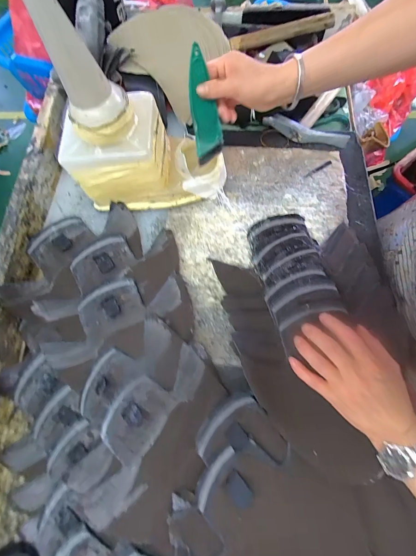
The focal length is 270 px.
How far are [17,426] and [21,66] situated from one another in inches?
32.48

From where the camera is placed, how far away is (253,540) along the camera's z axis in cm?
30.9

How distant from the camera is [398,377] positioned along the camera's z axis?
30.6cm

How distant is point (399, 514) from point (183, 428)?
0.234 metres

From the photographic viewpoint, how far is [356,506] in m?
0.307

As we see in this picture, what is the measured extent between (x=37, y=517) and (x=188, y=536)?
19.6 cm

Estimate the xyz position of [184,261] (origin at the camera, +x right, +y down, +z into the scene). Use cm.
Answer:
(-3.6, -2.7, 39.6)

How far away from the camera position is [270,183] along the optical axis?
16.76 inches

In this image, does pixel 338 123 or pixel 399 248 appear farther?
pixel 338 123

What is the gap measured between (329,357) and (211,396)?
0.482ft

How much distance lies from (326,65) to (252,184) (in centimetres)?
17.4

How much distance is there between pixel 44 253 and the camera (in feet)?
1.309

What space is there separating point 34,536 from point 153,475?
169 mm

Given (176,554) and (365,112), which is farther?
(365,112)

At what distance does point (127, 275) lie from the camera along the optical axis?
0.396 m

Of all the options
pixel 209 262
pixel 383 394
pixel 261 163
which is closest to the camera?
pixel 383 394

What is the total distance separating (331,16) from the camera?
461 millimetres

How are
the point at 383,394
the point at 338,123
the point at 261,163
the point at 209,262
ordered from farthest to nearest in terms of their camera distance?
the point at 338,123 → the point at 261,163 → the point at 209,262 → the point at 383,394

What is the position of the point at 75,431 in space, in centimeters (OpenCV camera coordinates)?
(-17.2, 19.5, 36.9)

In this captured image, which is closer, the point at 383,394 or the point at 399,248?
the point at 383,394

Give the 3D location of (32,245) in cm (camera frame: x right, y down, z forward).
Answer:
(-26.2, -5.0, 39.7)

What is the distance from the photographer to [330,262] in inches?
14.57

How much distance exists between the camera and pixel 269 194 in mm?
422
